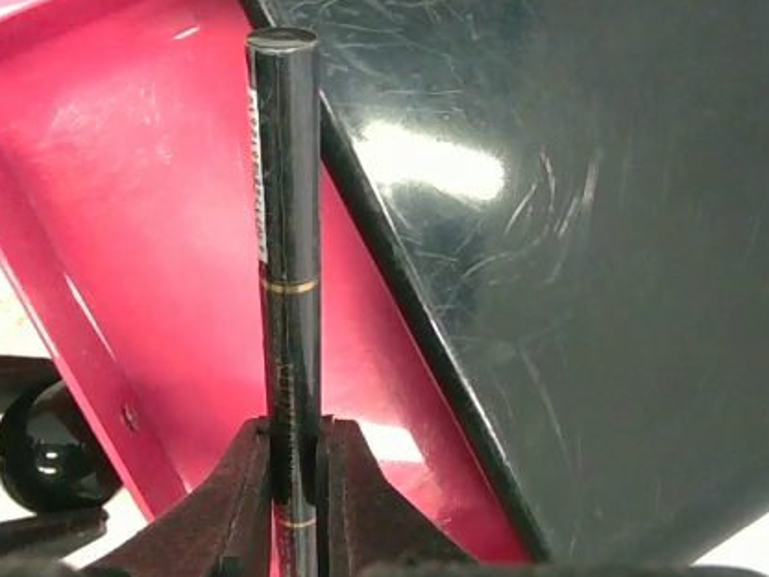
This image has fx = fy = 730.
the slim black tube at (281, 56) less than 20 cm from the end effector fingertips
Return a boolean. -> true
